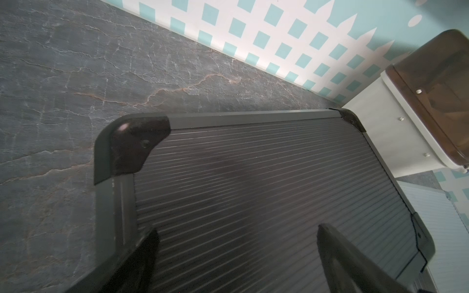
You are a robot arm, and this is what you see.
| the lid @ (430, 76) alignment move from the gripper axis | 12.0 inches to the right, then 2.3 inches up |
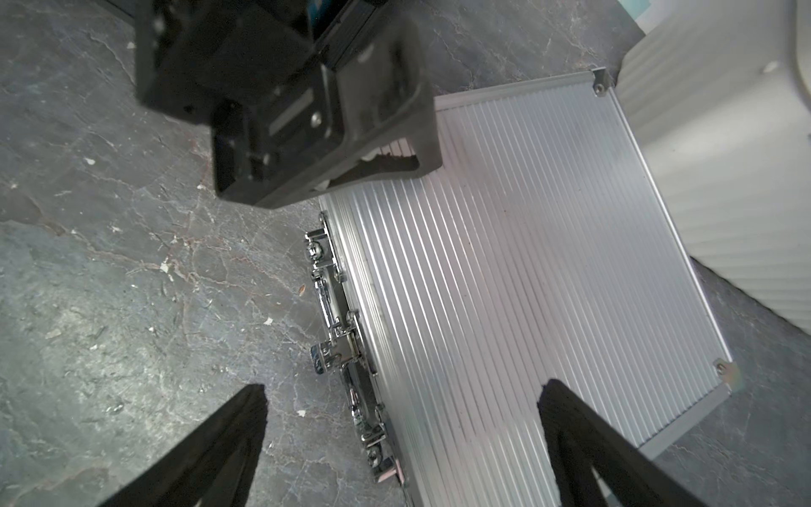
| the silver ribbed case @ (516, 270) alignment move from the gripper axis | 2.5 inches to the right, then 0.3 inches up |
